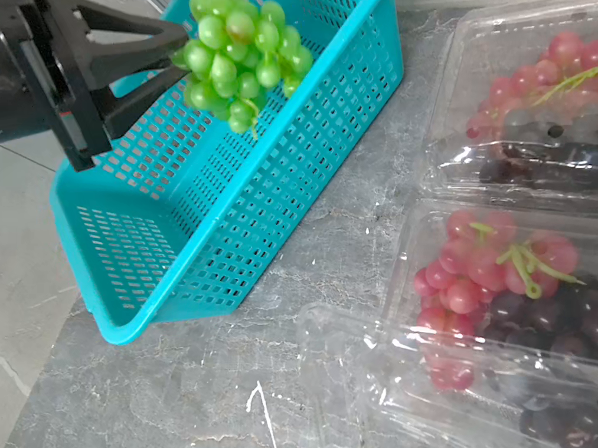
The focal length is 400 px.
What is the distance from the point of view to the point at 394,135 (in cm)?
36.1

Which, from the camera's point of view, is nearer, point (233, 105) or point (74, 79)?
point (74, 79)

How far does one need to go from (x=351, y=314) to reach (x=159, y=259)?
0.22 meters

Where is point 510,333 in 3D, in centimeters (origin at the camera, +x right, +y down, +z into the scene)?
(11.1, 5.4, 18.9)

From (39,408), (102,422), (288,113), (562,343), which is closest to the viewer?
(562,343)

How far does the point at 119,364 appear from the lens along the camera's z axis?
1.574 feet

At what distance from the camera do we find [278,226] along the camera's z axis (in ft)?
1.21

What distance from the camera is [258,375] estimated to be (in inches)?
14.02

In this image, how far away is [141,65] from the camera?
0.933 feet

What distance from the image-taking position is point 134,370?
1.510 feet

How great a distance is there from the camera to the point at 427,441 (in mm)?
250

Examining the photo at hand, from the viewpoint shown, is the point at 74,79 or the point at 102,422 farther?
the point at 102,422

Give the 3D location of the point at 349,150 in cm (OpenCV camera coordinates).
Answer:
(5.0, -6.4, 37.5)

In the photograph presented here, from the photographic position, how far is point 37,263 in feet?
2.03

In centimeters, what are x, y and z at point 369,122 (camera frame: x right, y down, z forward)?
(6.8, -8.8, 37.3)

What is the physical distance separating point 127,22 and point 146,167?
232mm

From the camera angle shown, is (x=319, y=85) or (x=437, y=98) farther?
(x=437, y=98)

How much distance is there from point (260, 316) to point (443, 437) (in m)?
0.20

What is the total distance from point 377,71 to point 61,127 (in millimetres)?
229

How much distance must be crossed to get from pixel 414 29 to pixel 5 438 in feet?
2.41

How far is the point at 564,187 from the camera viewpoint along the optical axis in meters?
0.23

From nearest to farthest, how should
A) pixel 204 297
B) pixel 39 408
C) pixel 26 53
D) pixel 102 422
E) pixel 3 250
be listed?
pixel 26 53, pixel 204 297, pixel 102 422, pixel 39 408, pixel 3 250

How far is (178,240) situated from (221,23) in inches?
9.45
